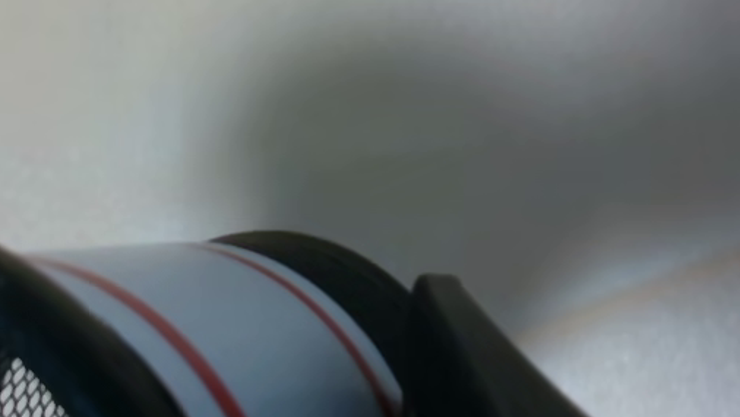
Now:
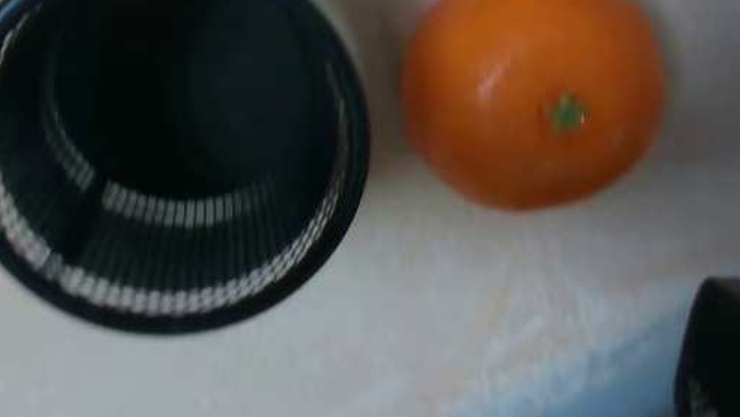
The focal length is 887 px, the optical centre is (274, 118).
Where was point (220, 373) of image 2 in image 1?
out of view
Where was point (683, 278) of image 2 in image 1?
out of view
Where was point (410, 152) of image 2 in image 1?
out of view
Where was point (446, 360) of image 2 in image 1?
out of view
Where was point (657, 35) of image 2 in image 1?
out of view
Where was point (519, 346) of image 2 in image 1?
out of view
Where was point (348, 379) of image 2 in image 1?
out of view
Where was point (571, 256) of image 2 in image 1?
out of view
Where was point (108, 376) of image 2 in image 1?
out of view
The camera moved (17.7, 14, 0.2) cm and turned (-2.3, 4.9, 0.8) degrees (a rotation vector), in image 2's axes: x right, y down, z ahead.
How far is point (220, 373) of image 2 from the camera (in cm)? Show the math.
Same point in image 1: out of view, so can't triangulate
Depth ≈ 29.9 cm
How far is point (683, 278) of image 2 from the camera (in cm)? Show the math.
Same point in image 1: out of view, so can't triangulate
Depth ≈ 30.6 cm
